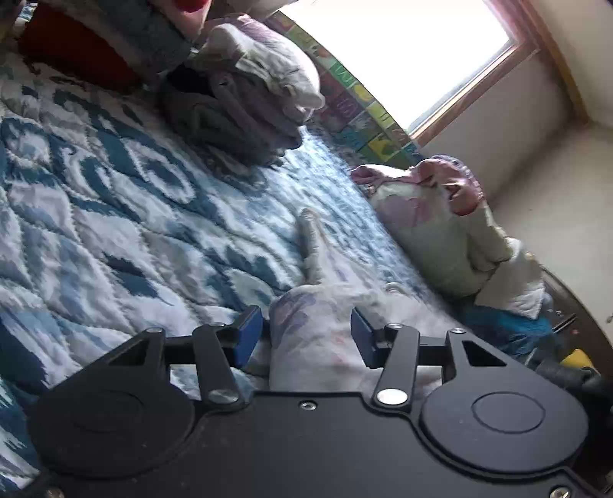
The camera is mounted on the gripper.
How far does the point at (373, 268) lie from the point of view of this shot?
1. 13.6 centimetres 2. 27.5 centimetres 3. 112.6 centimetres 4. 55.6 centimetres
4
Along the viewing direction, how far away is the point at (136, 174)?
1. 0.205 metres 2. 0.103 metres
1
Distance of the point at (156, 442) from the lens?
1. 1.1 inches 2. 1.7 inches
2
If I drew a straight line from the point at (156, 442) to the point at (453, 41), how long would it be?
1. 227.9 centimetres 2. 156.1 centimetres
1
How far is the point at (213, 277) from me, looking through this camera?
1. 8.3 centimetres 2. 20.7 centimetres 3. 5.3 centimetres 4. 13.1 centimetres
2
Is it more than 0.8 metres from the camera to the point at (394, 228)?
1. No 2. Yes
2
